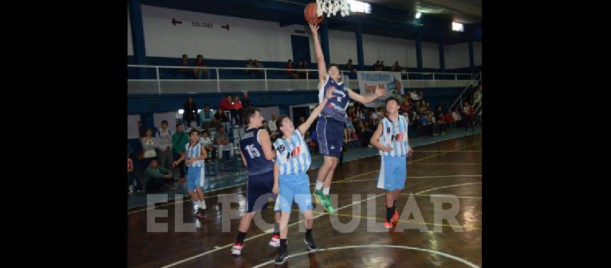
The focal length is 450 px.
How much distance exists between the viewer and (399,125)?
20.6ft

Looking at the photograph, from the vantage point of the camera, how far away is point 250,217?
5.55 metres

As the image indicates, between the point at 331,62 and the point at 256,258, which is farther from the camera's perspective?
the point at 331,62

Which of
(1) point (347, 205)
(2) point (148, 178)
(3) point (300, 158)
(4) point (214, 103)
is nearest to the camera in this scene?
(3) point (300, 158)

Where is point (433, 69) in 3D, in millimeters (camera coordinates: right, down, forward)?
(9583, -4782, 33719)

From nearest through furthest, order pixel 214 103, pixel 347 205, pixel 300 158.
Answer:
pixel 300 158 → pixel 347 205 → pixel 214 103

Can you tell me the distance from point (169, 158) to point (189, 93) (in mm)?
2926

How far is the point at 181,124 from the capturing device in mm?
12727

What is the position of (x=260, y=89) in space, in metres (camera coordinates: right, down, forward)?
(-1.66, -1.64, 16.73)

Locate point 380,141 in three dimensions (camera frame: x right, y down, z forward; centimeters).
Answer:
(102, 10, 618)

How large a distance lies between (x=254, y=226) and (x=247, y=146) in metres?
1.98

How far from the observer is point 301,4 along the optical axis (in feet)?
65.8

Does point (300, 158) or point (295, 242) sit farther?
point (295, 242)

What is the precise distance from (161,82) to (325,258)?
34.9 feet

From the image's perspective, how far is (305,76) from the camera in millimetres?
20484

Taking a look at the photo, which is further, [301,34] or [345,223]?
[301,34]

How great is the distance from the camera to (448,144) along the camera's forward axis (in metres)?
18.1

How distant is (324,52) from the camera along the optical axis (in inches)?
866

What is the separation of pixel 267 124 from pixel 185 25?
643 cm

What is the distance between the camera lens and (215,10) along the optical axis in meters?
18.9

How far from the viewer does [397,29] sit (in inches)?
1043

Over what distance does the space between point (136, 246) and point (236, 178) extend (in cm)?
614

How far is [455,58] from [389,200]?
3265 cm
